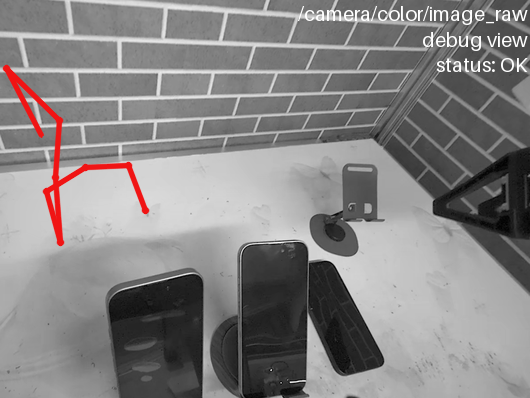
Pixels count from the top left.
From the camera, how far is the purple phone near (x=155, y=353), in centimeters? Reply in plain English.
The depth is 20.4cm.
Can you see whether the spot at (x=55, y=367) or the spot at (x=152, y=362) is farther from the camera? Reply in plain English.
Looks like the spot at (x=55, y=367).
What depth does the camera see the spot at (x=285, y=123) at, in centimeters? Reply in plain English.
I'd say 66.5cm.
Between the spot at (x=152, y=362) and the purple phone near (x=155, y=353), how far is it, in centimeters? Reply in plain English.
About 0.9cm.
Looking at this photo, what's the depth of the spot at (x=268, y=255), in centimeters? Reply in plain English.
About 28.8cm from the camera.
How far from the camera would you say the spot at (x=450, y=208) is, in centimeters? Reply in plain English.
Depth: 33.8cm.
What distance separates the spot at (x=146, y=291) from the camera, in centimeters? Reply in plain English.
Depth: 18.7cm.
